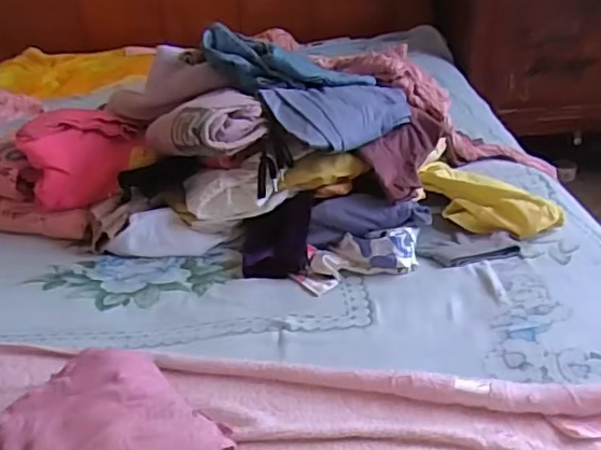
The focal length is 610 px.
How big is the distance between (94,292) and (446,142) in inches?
26.62

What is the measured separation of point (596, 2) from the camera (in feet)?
6.618

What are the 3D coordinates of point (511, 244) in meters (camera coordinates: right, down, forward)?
(0.325, 0.031, 0.935)

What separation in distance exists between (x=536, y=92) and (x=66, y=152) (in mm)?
1793

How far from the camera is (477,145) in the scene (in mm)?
1278

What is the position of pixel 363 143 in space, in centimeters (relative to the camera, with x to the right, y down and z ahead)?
(10.7, -13.8, 102.9)

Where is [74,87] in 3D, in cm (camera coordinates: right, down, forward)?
(-79.2, -48.2, 212.6)

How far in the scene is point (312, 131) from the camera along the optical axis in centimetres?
98.9

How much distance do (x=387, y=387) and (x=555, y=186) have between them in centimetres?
72.6

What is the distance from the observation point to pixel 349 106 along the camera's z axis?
104.1 cm

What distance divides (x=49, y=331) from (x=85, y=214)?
0.929 feet

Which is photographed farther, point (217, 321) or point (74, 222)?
point (74, 222)

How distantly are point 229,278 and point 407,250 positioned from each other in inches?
10.89

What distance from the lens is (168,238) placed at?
1024mm

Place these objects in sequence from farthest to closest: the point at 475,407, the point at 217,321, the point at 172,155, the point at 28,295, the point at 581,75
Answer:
1. the point at 581,75
2. the point at 172,155
3. the point at 28,295
4. the point at 217,321
5. the point at 475,407

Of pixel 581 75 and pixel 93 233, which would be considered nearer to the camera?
pixel 93 233

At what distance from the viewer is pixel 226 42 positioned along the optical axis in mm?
1039

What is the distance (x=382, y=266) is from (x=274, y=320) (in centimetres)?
18.7

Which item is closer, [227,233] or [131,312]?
[131,312]

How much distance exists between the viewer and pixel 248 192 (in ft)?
3.314

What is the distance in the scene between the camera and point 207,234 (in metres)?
1.042

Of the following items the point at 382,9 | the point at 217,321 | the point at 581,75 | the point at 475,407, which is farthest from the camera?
the point at 382,9

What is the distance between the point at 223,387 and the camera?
70.7 centimetres
